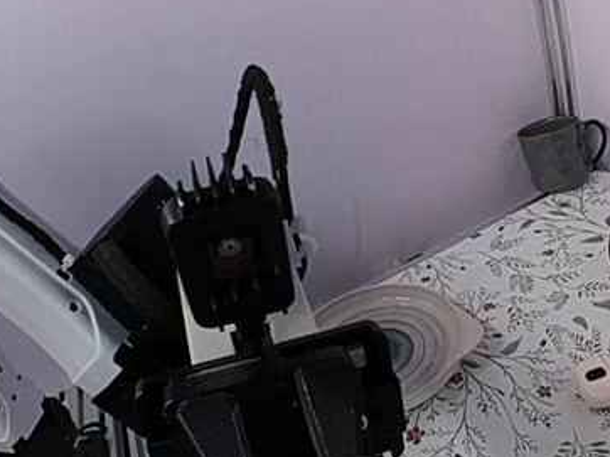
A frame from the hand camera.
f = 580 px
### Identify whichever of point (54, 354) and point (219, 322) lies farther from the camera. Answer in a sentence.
I think point (54, 354).

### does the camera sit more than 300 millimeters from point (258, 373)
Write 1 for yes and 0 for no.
0

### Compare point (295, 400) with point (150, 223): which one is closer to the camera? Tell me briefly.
Point (295, 400), by the look of it.

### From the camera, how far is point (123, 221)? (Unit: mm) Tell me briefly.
Somewhere near 265 millimeters.

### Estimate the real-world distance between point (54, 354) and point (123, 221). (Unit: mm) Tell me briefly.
106 millimeters or so.

